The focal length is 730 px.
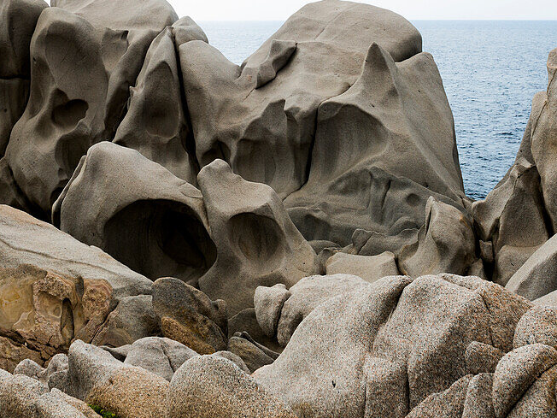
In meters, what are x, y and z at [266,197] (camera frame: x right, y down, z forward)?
(-0.19, -0.18, 11.04)

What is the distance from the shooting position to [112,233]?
11226 millimetres

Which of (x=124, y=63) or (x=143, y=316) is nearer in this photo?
(x=143, y=316)

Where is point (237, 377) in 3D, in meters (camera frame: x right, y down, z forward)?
(-0.23, 0.92, 3.97)

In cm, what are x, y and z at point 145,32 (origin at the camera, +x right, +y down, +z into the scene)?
(-299, -397, 1614)

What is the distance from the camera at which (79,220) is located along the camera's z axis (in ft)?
36.3

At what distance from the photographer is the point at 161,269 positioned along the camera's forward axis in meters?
12.3

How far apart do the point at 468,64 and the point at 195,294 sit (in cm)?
6438

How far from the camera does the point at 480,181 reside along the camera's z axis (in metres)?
23.3

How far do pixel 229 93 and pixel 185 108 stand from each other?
1.00 metres

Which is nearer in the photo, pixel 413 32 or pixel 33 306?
pixel 33 306

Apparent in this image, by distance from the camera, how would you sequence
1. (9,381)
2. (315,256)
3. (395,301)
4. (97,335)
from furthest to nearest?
(315,256), (97,335), (395,301), (9,381)

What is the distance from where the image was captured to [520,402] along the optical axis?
359 cm

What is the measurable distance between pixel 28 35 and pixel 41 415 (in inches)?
555

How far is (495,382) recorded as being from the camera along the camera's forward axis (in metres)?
3.67

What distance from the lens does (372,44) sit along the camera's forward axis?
1371 cm

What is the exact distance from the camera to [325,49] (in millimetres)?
15528

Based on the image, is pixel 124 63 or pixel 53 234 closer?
pixel 53 234

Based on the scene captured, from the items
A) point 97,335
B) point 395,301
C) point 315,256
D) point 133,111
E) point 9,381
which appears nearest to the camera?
point 9,381

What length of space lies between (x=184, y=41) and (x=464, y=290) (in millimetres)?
12255

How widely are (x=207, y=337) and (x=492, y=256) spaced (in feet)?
13.7

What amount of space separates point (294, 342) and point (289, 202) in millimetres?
8781

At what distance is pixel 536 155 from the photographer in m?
9.73
